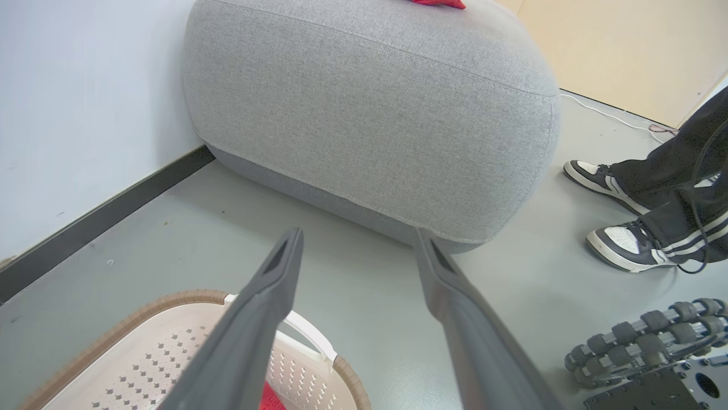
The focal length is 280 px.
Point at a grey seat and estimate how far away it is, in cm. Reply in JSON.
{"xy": [372, 103], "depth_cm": 33.1}
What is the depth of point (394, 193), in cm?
39.1
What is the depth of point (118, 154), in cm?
42.1
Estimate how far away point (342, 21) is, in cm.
32.6
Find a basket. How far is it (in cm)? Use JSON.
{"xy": [120, 376], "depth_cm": 22.1}
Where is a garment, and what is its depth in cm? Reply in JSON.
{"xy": [653, 178], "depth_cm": 67.7}
